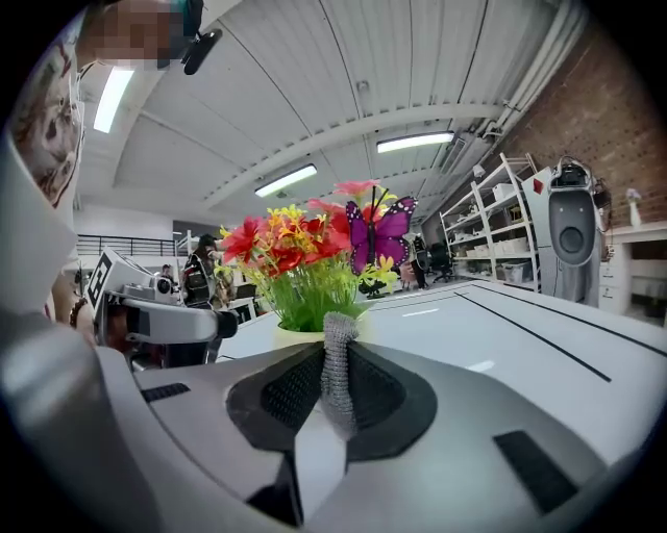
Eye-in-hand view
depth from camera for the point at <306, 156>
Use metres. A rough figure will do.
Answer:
Approximately 2.48m.
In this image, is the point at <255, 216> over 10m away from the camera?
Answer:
No.
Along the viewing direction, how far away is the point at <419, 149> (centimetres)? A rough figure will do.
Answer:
Approximately 259cm.
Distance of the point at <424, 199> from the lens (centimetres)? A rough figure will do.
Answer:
Approximately 513cm.
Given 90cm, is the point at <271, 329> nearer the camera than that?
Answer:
Yes.
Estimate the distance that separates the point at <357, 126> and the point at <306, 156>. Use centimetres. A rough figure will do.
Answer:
Approximately 106cm.
